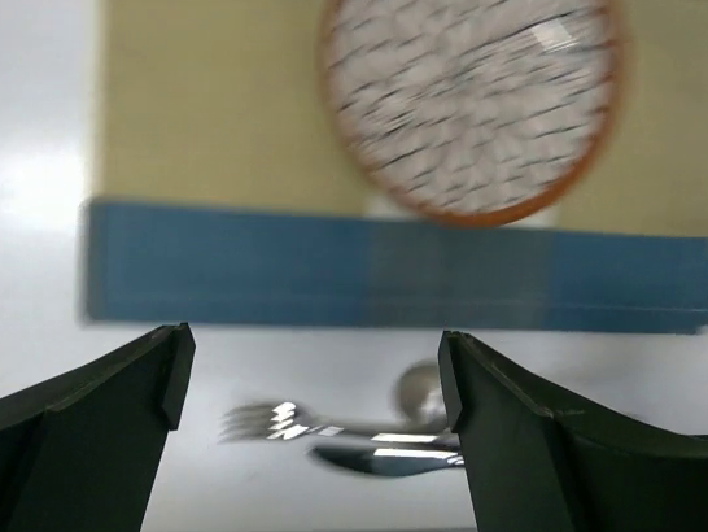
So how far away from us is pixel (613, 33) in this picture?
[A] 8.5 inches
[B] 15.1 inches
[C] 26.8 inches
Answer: [B] 15.1 inches
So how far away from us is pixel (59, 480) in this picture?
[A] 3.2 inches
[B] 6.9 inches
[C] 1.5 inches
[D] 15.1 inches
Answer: [A] 3.2 inches
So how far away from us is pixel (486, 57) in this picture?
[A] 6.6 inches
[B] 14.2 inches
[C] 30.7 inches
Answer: [B] 14.2 inches
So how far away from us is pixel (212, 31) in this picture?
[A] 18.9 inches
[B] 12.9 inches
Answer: [B] 12.9 inches
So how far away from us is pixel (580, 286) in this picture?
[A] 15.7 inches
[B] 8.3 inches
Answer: [A] 15.7 inches
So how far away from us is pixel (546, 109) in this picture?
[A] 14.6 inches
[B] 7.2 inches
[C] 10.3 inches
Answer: [A] 14.6 inches
